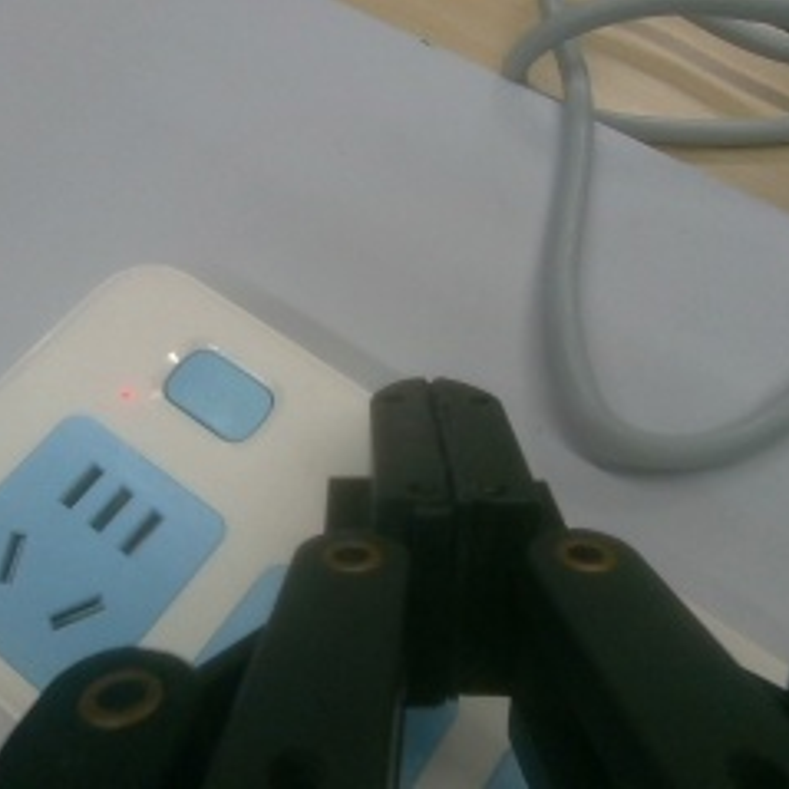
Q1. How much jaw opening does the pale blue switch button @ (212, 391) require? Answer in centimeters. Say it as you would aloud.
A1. One centimetre

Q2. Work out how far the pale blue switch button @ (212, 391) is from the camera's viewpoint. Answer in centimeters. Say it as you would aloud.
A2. Twelve centimetres

